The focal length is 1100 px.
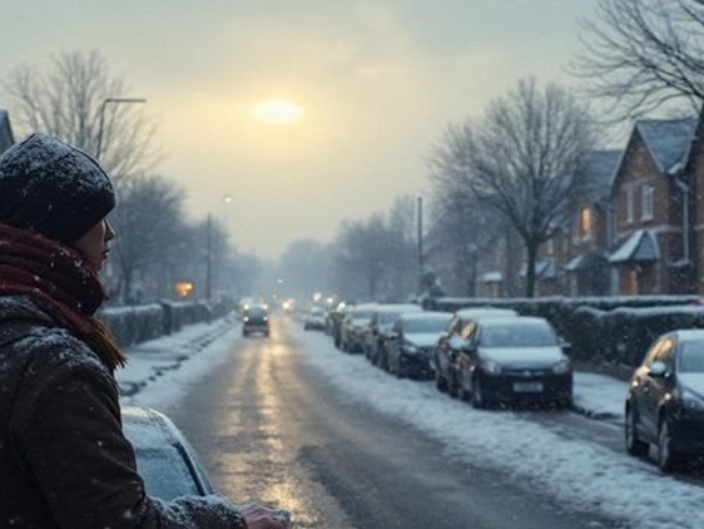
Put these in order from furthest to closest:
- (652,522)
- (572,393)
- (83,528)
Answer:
(572,393) → (652,522) → (83,528)

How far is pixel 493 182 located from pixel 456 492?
3099 centimetres

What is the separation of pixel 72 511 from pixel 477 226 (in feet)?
210

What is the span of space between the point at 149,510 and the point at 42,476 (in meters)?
0.21

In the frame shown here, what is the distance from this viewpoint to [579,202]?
144ft

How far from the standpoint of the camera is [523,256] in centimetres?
7102

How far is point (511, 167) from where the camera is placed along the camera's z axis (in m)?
41.4

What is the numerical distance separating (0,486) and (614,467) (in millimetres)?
10682

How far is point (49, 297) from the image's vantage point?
85.1 inches

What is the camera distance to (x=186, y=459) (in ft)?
14.9

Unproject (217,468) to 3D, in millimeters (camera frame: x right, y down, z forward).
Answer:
(-1465, 2226, 11975)

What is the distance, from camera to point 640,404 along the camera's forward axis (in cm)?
1310

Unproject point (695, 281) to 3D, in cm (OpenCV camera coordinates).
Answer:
(1392, 69, 4458)

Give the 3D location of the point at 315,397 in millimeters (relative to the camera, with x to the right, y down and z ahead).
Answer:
(-721, 2634, 21784)

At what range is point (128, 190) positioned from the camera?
4965cm

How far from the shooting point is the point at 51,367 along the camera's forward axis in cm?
202

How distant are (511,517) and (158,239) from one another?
51510mm

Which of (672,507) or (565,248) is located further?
(565,248)

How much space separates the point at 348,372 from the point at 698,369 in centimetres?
1768

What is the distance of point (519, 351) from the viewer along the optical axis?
19.9 meters

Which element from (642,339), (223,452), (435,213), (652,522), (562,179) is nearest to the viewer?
(652,522)

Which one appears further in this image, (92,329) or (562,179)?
(562,179)

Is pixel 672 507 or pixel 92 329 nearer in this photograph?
pixel 92 329
